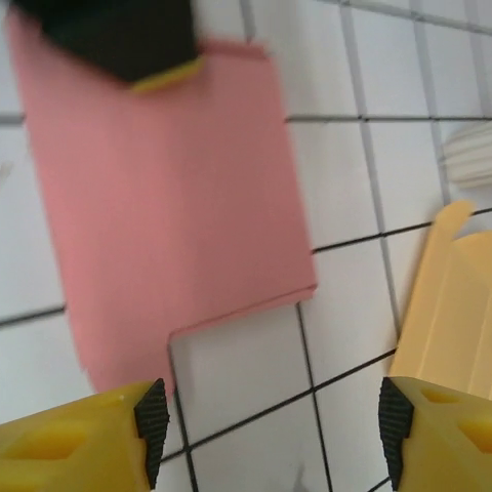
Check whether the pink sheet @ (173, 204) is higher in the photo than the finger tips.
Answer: Yes.
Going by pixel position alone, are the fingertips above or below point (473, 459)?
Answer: In the frame, the fingertips are above point (473, 459).
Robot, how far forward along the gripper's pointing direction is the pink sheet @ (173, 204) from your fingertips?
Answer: 14.8 cm ahead.
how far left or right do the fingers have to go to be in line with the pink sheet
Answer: Approximately 5.3 cm left.
